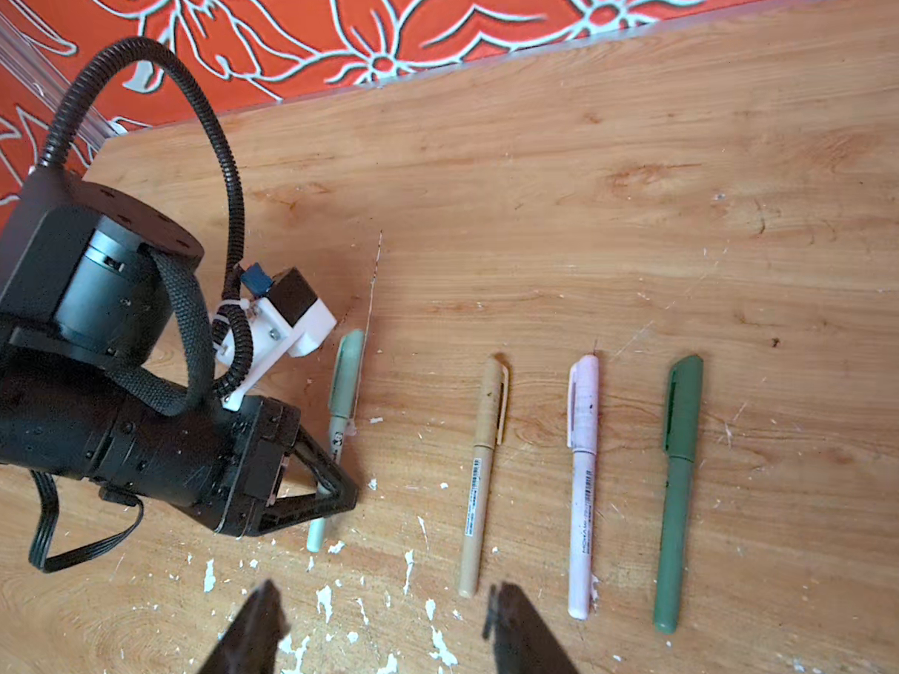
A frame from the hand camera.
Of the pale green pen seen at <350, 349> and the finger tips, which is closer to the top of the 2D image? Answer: the pale green pen seen at <350, 349>
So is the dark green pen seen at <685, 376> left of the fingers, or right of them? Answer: right
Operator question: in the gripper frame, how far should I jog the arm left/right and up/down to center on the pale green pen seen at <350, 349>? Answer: left by 24 millimeters / down by 104 millimeters
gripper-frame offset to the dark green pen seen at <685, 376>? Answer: right by 175 millimeters / down by 65 millimeters / forward by 180 millimeters
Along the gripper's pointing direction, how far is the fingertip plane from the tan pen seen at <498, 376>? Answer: 219 millimeters
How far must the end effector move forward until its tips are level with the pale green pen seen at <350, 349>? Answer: 283 millimeters
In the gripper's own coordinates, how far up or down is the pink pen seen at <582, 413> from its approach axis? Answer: down by 89 millimeters
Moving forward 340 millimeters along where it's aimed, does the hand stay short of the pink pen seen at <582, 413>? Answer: no
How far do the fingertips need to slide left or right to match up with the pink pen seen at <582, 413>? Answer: right by 120 millimeters
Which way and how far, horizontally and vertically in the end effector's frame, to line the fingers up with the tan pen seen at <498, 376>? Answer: right by 78 millimeters / down by 89 millimeters
